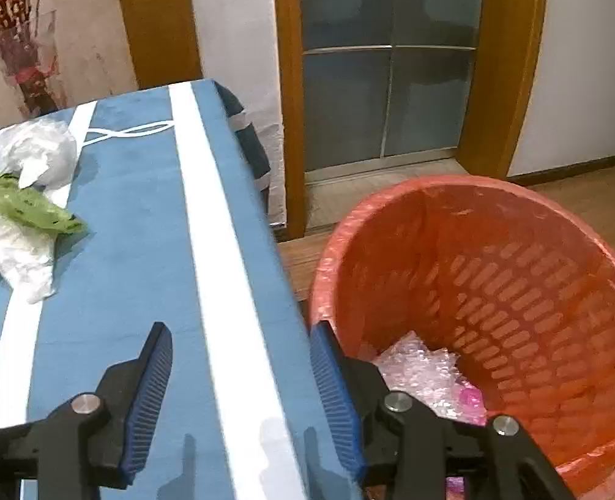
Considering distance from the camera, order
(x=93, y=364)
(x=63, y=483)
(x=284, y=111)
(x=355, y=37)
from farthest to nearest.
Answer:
1. (x=355, y=37)
2. (x=284, y=111)
3. (x=93, y=364)
4. (x=63, y=483)

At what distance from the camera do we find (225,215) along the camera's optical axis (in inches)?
10.09

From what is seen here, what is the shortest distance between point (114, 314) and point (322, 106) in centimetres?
130.5

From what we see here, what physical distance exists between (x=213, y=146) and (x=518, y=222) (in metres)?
0.29

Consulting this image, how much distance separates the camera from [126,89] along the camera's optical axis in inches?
31.04

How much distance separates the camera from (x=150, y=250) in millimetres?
230

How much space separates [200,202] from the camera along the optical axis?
0.872 feet

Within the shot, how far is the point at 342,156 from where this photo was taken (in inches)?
61.00

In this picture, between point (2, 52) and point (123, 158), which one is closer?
point (123, 158)

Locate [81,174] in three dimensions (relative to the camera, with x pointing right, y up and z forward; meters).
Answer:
(-0.204, 0.069, 0.294)

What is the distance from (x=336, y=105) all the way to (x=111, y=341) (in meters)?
1.35

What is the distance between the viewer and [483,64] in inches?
52.75

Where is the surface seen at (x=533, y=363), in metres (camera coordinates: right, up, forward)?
(0.249, -0.120, 0.341)

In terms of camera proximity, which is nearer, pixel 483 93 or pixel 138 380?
pixel 138 380

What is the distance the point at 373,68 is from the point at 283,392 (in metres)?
1.39

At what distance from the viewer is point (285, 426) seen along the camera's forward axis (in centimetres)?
15.6

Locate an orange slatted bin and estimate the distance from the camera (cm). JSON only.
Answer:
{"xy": [520, 282], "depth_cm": 34.0}

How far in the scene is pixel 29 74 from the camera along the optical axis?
0.43 meters
